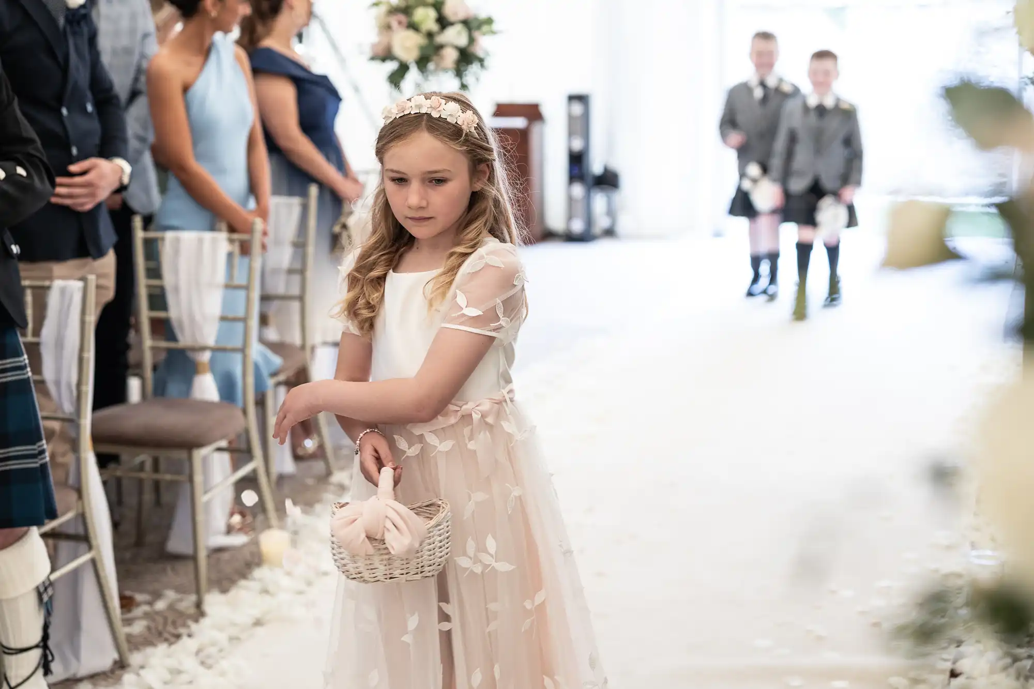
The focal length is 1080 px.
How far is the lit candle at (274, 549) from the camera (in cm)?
290.8
